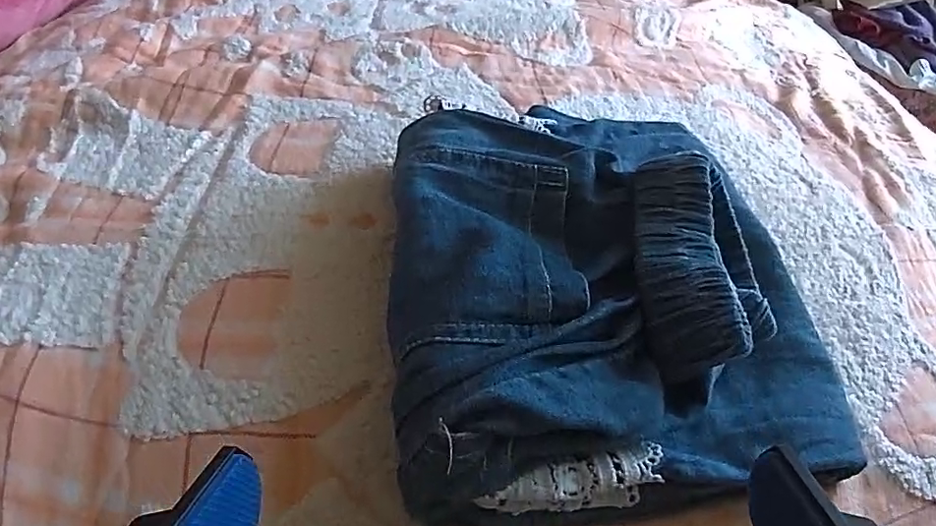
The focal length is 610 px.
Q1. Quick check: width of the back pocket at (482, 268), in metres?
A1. approx. 0.066 m

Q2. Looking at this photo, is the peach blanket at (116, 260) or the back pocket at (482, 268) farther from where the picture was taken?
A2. the peach blanket

